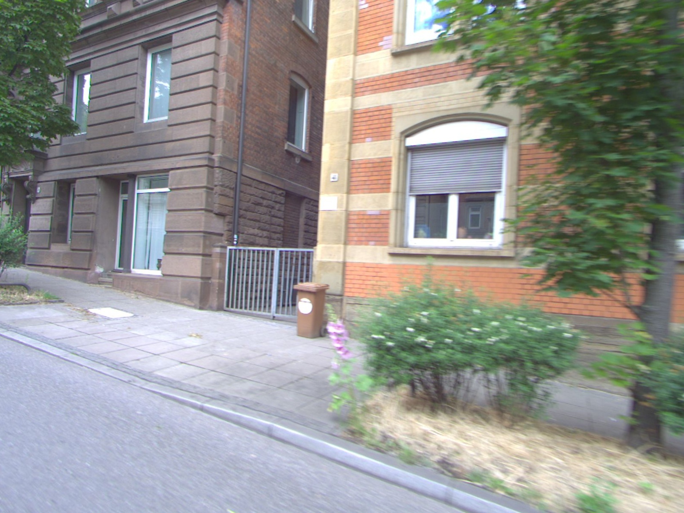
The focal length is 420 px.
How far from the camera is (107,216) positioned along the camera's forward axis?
1166 centimetres

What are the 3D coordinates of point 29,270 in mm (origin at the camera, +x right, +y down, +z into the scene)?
(-9287, 406, 12639)

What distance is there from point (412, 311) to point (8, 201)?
15.0 m

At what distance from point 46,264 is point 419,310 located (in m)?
12.5

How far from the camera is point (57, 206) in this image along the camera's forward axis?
1245cm

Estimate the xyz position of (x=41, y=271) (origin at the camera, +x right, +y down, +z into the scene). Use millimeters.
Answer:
(-8746, 417, 12367)

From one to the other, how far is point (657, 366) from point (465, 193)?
14.2 feet

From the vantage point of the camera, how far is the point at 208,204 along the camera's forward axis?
9.54 m

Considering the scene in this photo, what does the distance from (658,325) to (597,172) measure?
1.26 metres

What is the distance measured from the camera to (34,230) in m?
12.7

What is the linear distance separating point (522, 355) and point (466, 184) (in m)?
4.33

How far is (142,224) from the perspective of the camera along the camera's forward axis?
37.0 ft

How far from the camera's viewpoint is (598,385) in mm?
5746

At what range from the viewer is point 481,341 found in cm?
344

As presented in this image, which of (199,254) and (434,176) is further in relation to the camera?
(199,254)

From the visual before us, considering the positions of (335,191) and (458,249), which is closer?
(458,249)

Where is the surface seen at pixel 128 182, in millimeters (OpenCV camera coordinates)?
(-5914, -1969, 11793)

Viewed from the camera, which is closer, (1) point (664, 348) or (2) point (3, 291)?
(1) point (664, 348)

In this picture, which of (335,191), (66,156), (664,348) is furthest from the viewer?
(66,156)

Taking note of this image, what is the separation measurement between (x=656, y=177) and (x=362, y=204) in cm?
502

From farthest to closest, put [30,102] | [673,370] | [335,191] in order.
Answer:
[30,102], [335,191], [673,370]

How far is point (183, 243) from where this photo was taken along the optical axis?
9.65 meters

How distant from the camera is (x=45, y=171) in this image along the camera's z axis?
13.0 m
